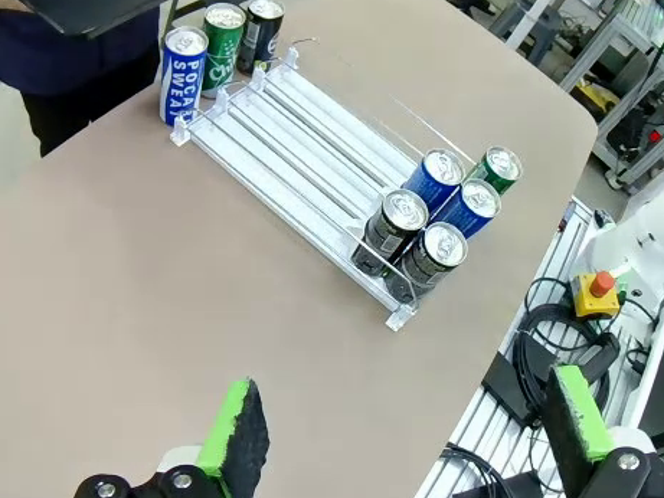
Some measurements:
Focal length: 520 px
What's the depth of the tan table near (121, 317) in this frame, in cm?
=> Roughly 53.0 cm
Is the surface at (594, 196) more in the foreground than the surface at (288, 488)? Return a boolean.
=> False
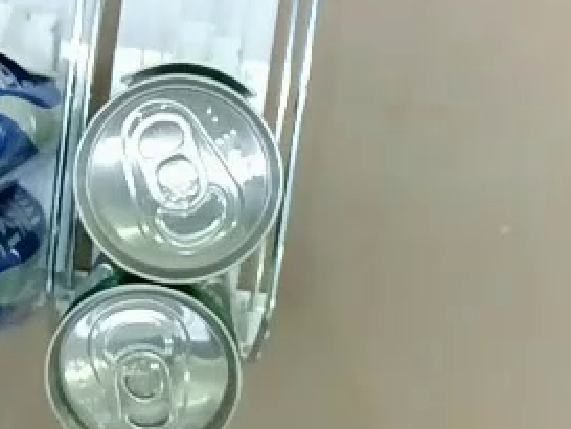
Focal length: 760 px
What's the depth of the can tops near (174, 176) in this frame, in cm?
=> Roughly 18.3 cm
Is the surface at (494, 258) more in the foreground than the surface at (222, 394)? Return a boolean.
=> False
